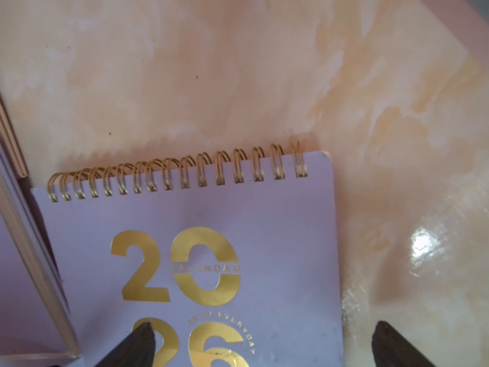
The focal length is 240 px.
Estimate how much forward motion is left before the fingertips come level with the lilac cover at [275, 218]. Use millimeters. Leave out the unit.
27
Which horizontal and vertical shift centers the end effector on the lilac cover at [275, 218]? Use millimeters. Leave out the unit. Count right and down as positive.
+5, -35
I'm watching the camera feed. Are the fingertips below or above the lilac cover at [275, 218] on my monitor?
below
